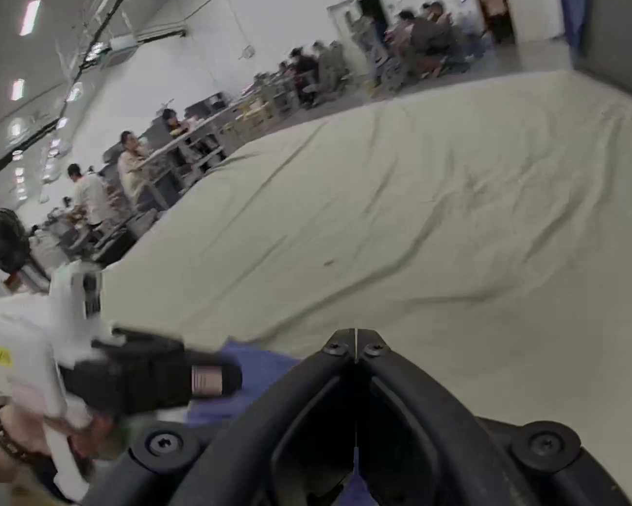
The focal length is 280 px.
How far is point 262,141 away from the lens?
1.514 m

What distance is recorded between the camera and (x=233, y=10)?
18.209 ft

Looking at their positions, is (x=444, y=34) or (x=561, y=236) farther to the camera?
(x=444, y=34)

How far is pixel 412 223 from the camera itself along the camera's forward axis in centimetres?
44.9

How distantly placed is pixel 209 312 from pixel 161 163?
2637 mm

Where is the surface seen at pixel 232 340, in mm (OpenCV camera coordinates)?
(-138, 147, 436)

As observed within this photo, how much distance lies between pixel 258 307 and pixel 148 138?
2.486 meters

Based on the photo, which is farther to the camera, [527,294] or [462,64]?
[462,64]

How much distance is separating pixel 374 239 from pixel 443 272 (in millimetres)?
146

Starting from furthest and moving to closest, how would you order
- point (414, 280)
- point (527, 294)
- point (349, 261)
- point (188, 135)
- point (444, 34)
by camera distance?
point (444, 34) > point (188, 135) > point (349, 261) > point (414, 280) > point (527, 294)

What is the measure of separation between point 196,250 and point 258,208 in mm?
216

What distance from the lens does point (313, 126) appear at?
128.7 cm

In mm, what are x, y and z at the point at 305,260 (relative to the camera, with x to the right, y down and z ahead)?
(-19, 14, 505)

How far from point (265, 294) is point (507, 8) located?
24.822 ft

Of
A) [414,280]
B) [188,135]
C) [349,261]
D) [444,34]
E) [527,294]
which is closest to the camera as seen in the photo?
[527,294]

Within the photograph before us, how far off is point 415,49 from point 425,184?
150.00 inches

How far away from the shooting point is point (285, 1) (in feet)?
16.529

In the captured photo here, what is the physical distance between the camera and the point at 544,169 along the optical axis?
0.376 m

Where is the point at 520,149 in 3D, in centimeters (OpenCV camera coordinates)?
(43.5, -21.0, 44.8)

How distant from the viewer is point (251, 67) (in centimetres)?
675.4

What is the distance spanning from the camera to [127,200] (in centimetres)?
257.9

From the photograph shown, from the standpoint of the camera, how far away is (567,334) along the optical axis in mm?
201

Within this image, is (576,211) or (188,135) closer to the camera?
(576,211)
